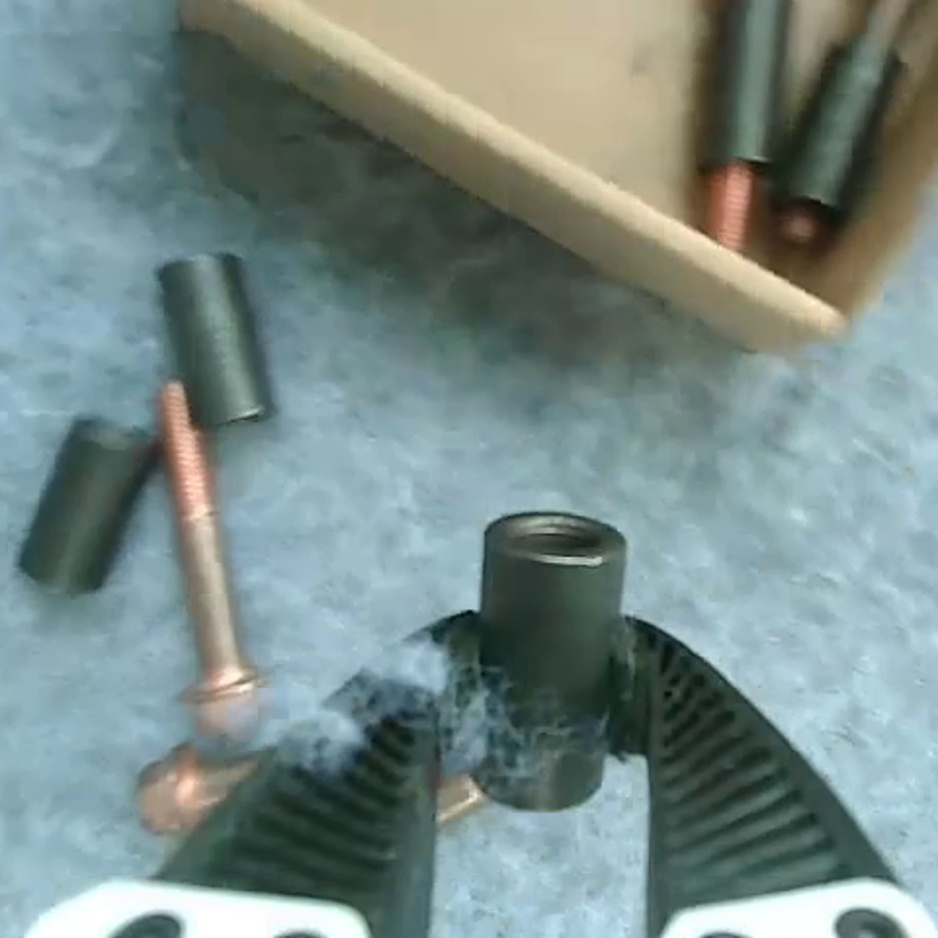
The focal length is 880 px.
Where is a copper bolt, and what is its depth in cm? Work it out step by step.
Location: (221, 694)
Edges: (201, 438), (227, 738)
Span in pixels = √((227 − 201)² + (738 − 438)²) = 301 px
Actual span ≈ 6.8 cm
Distance from the camera = focal length × actual span ÷ span in pixels = 880 × 6.8 ÷ 301 = 19.9 cm
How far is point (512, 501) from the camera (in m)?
0.20
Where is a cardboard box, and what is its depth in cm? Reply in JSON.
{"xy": [555, 106], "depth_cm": 19.4}
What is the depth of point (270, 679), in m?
0.20
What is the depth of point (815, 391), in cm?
20.1
